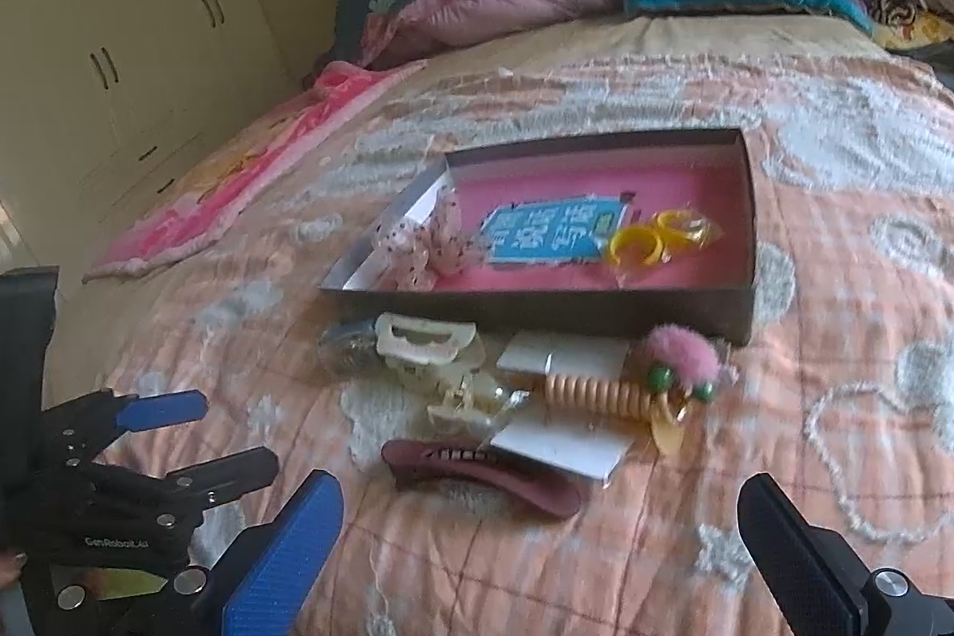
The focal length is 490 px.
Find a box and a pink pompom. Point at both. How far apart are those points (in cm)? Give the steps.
Box: at (705, 292), depth ≈ 23.9 cm
Pink pompom: at (674, 346), depth ≈ 22.9 cm
Offset across the image ≈ 3.4 cm
Depth offset = 23.9 − 22.9 = 1.0 cm
Straight-line distance = √(offset across the image² + depth offset²) = √(3.4² + 1.0²) = 3.5 cm
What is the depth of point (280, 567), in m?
0.080
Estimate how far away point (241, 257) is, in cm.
53.3
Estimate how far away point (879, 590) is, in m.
0.060
